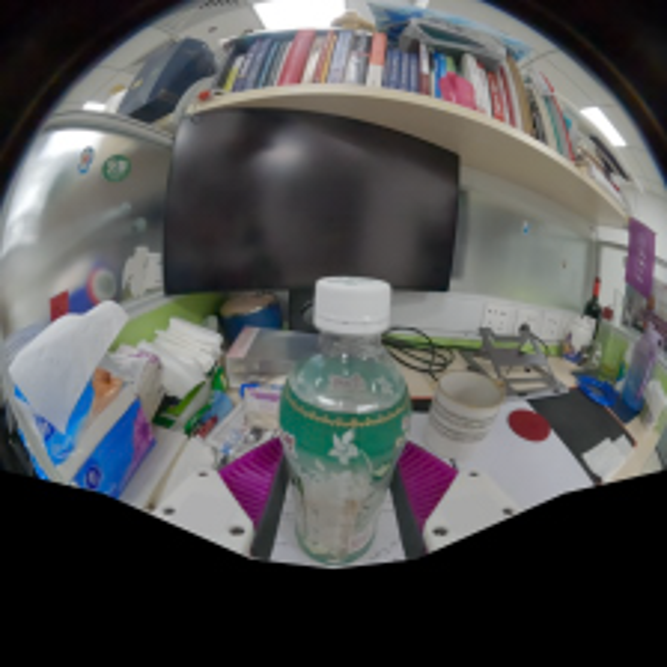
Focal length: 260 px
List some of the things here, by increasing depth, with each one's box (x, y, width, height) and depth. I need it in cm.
white ceramic cup: [426, 369, 80, 93]; 23.9 cm
red round coaster: [509, 411, 42, 30]; 31.0 cm
black computer monitor: [164, 110, 295, 185]; 35.1 cm

